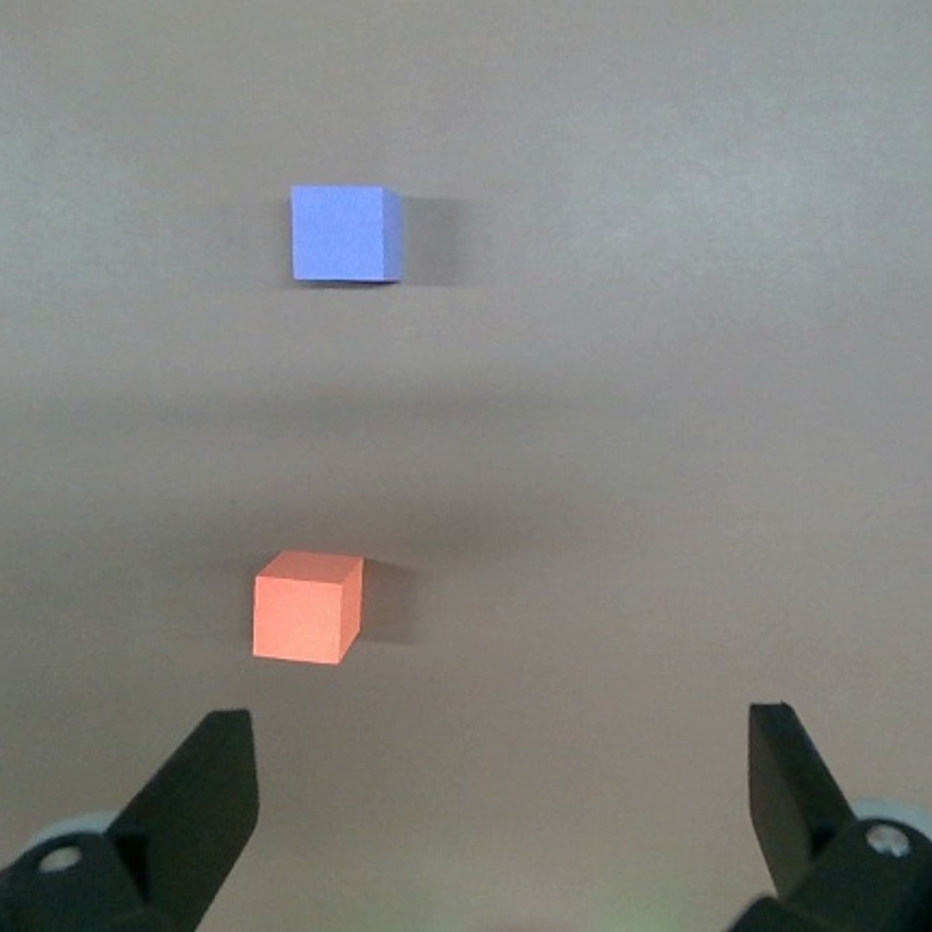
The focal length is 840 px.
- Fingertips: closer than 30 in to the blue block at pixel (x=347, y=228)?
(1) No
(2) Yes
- 2
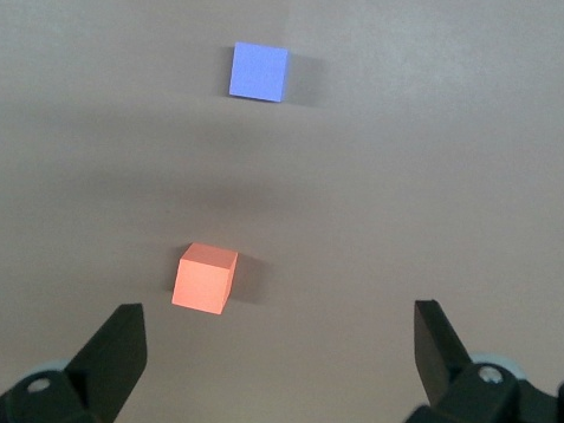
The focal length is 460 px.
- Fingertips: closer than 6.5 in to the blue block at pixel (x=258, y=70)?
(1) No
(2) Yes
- 1
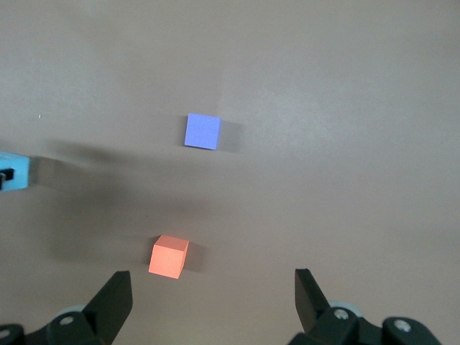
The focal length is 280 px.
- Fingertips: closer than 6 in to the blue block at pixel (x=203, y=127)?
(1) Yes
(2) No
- 2
